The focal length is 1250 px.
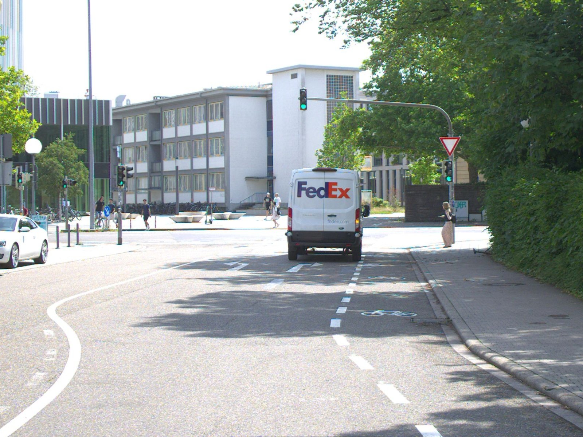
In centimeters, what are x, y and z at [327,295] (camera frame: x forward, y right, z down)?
(2118, 61, 129)

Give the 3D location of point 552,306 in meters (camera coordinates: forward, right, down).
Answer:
(18.01, 3.77, 1.26)

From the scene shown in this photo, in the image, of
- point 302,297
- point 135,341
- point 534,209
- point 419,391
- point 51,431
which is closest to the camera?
point 51,431

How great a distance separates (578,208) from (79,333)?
10173mm

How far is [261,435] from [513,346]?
5.37 m

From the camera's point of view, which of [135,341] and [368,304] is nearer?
[135,341]

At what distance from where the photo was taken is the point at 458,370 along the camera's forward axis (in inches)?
456

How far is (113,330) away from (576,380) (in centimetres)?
656

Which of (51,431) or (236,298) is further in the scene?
(236,298)

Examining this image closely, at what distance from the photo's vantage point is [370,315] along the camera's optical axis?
1728 cm

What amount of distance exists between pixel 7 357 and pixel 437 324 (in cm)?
604

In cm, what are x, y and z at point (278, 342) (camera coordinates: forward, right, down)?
(1395, -15, 137)

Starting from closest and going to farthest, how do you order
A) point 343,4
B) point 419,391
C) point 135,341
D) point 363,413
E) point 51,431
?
point 51,431 → point 363,413 → point 419,391 → point 135,341 → point 343,4

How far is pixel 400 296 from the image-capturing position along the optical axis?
2118 cm

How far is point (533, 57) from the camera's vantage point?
19.5 m

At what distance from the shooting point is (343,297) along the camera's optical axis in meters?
20.8

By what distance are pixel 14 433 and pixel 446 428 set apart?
2917 millimetres

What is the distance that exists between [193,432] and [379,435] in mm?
1245

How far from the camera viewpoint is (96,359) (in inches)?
484

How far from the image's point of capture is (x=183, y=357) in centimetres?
1242

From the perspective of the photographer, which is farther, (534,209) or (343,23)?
(343,23)

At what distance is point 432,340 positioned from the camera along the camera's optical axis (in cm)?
1418

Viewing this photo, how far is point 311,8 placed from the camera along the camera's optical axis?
120 feet
